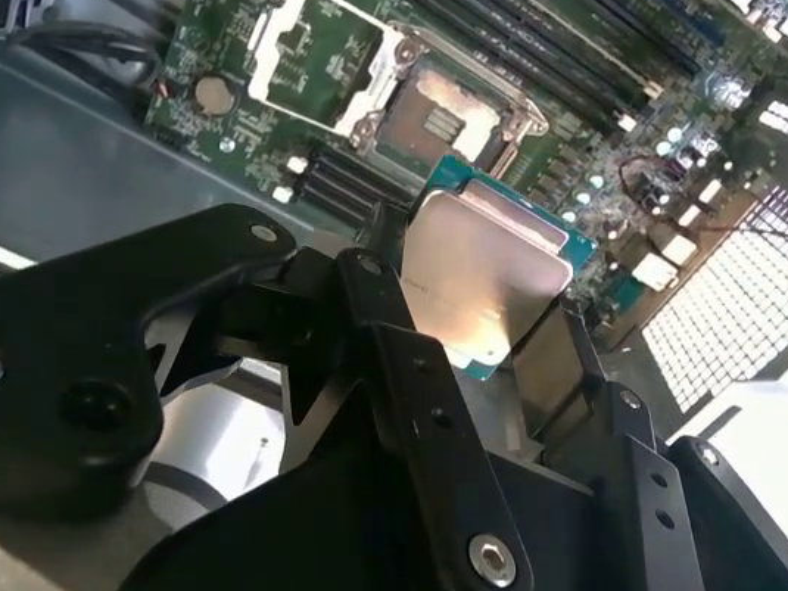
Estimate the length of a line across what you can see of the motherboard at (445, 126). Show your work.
Real size ~ 33.1 cm
Opposite edges: (150, 126), (734, 126)
Apparent size = 734 - 150 = 584 px
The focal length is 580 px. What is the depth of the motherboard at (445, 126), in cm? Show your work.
Distance from the camera = focal length * real size / apparent size = 580 * 33.1 / 584 = 32.9 cm
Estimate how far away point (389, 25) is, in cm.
30.0
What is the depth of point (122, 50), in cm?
31.8
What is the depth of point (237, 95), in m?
0.318
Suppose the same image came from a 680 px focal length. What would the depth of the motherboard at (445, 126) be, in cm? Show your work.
Distance from the camera = focal length * real size / apparent size = 680 * 33.1 / 584 = 38.5 cm
